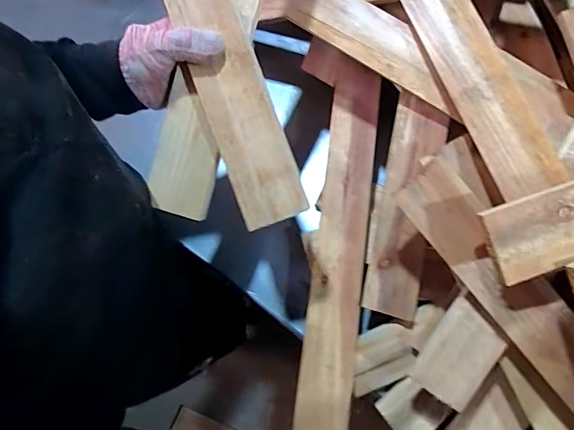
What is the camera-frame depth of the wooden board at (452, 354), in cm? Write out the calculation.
Edge pixels: (484, 318), (431, 395)
True size parallel to the image plane: about 9.0 cm
Size in pixels = sqrt((484 - 431)^2 + (395 - 318)^2) = 93 px
Focal length: about 450 px
Distance = focal length * true size / size in pixels = 450 * 9.0 / 93 = 43.5 cm
